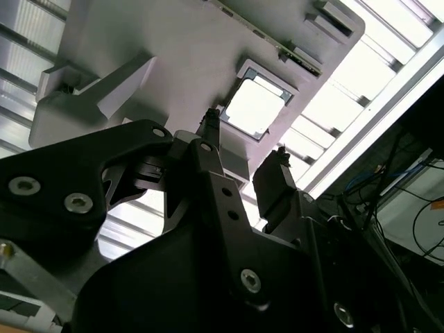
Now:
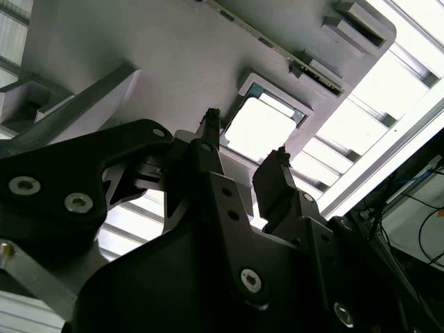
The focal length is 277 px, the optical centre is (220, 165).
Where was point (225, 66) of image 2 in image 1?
[225, 54]
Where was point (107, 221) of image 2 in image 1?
hidden
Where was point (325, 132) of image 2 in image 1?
[310, 111]
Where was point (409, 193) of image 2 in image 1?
[403, 186]
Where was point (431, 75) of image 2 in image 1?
[398, 63]
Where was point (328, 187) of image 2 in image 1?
[314, 161]
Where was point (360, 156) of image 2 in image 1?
[341, 132]
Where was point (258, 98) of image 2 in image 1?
[253, 80]
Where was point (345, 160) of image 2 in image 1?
[328, 136]
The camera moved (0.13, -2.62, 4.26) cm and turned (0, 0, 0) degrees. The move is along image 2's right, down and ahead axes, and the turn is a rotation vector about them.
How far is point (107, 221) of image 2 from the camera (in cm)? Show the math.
Match in image 1: hidden, so can't triangulate
Estimated depth ≈ 29.0 cm
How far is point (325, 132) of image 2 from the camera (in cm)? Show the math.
Match in image 1: (310, 111)
Lens distortion: small
Corrected for the turn = (310, 111) rotated by (0, 0, 0) degrees = (310, 111)
Disparity in y = 111 − 132 = -21 px
Pixels from centre = 111 − 165 = -54 px
Depth = (focal length × move down − pixels from centre × move ahead) / disparity = (277 × (-2.62) − (-54) × 4.26) / (-21) = (-725.74 − (-230.04)) / (-21) = -495.7 / (-21) = 23.6 cm
